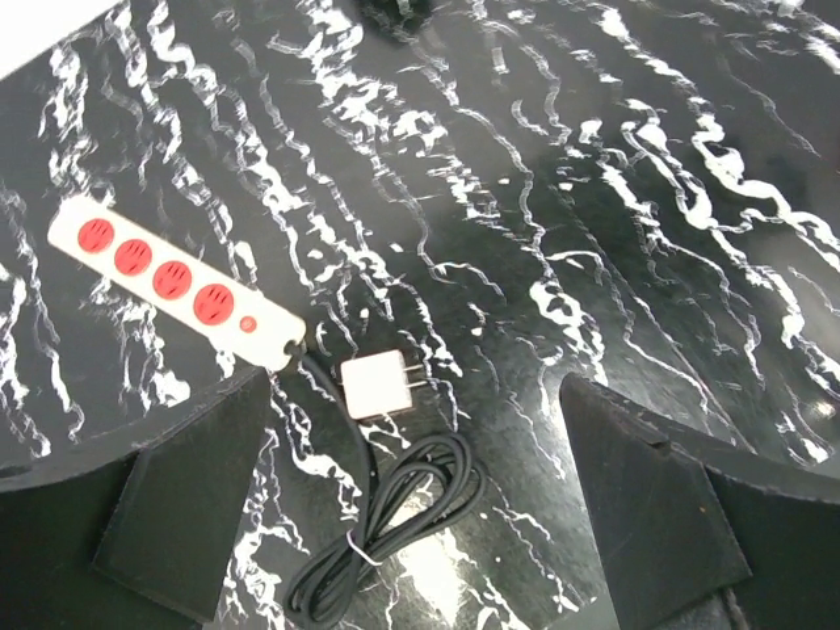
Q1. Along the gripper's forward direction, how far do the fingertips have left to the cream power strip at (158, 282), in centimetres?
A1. About 20.6 cm along the axis.

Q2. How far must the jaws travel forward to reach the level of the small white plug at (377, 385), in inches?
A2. 4.7 in forward.

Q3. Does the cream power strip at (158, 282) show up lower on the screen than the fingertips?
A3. No.

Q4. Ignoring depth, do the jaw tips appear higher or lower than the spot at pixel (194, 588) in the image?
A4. The jaw tips are higher in the image.

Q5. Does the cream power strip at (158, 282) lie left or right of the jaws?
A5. That's left.

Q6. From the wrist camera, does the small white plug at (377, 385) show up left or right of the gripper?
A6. Should be left.

